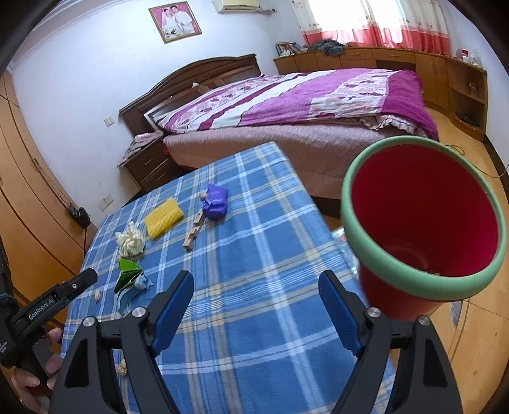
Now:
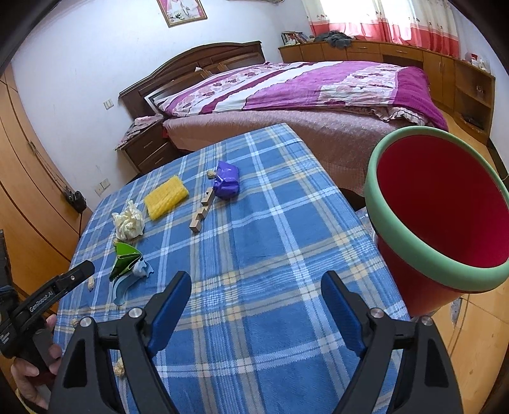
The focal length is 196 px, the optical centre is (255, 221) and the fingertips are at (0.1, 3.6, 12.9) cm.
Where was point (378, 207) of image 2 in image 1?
[348, 223]
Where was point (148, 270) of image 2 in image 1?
[148, 283]
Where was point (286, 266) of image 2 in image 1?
[262, 279]
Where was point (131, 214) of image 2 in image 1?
[132, 234]
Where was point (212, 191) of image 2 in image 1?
[202, 212]
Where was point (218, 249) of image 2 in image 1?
[206, 264]
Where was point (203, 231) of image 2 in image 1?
[194, 249]
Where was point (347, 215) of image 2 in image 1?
[320, 232]
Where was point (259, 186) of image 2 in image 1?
[244, 207]
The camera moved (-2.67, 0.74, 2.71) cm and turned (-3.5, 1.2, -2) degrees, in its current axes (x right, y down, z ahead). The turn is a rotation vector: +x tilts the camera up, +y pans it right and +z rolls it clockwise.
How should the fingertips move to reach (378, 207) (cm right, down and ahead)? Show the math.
In image 1: (348, 223)
Lens distortion: too large to triangulate
Depth ≈ 16.3 cm
Right of the camera ≈ 12.0 cm
Down from the camera ≈ -1.4 cm
Offset = (right, down, depth) - fingertips = (12.0, -1.4, 16.3) - (0.1, 3.6, 12.9) = (11.9, -5.0, 3.4) cm
If I closed now, would that point be between the fingertips? no
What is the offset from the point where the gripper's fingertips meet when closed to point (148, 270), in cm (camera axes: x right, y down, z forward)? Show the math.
In image 1: (148, 283)
Lens distortion: too large to triangulate
Depth ≈ 21.6 cm
Right of the camera ≈ -13.5 cm
Down from the camera ≈ 6.2 cm
Offset = (right, down, depth) - fingertips = (-13.5, 6.2, 21.6) - (0.1, 3.6, 12.9) = (-13.6, 2.6, 8.7) cm
If I closed now, would that point be between the fingertips? no
